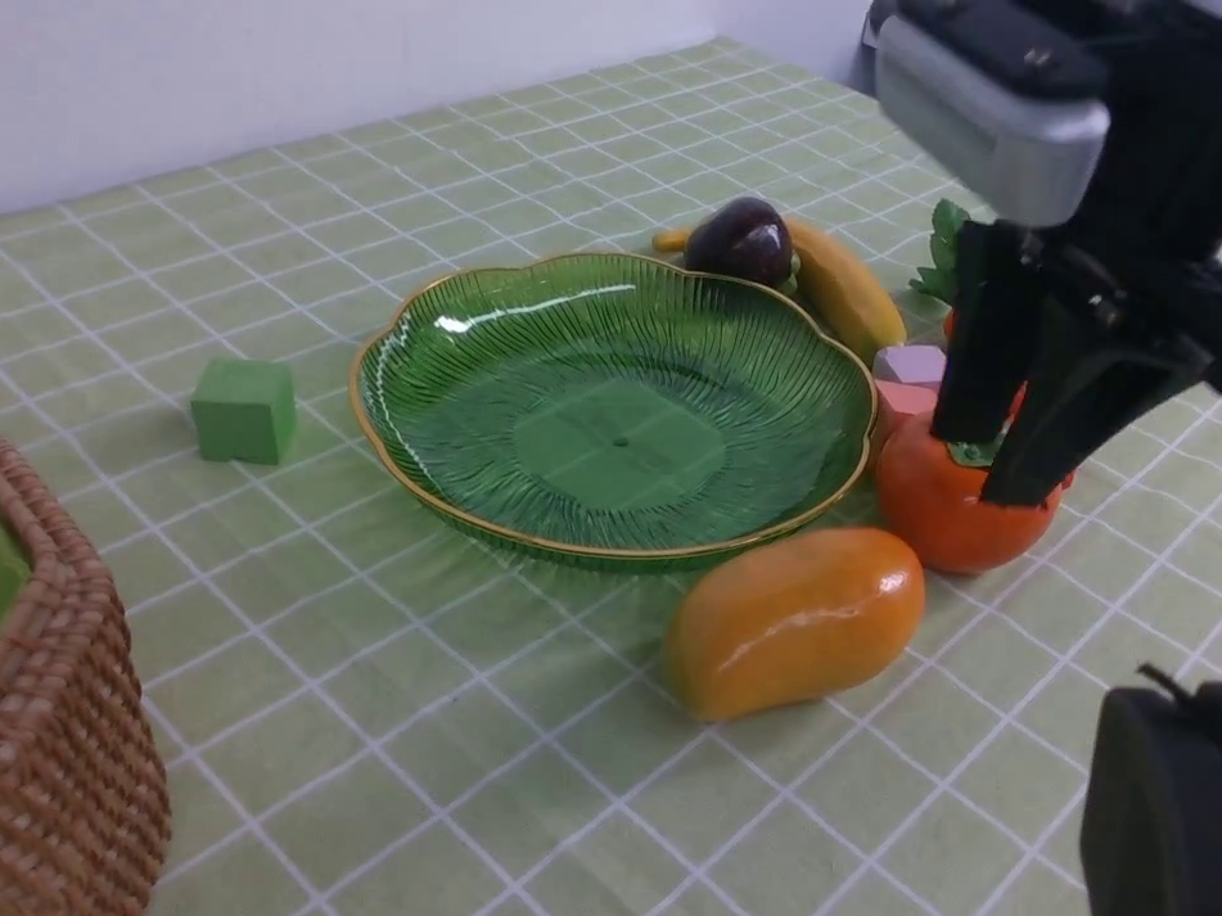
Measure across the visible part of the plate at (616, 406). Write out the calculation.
Real size ≈ 24.6 cm
Edge pixels: (362, 349), (860, 472)
Apparent size = √((860 − 362)² + (472 − 349)²) = 513 px
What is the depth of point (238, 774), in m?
0.409
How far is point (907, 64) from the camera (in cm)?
29.3
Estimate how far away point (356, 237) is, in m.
0.724
